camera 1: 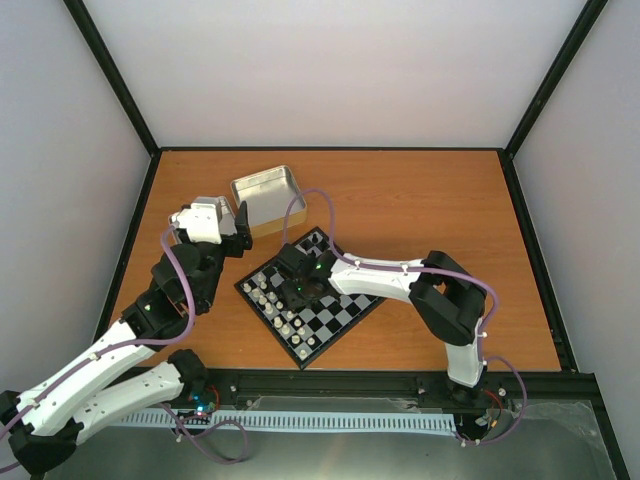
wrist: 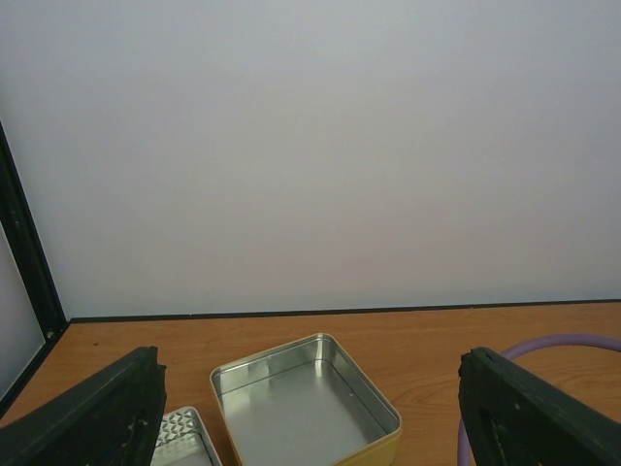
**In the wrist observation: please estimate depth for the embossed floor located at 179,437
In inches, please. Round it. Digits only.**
18

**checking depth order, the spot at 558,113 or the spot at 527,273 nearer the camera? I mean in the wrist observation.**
spot at 558,113

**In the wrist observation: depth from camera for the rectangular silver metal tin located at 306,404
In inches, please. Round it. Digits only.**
20

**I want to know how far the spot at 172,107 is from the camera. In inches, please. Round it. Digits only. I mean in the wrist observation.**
21

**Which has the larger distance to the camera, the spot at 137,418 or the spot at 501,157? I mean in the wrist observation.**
spot at 501,157

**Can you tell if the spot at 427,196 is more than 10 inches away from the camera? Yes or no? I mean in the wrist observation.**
yes

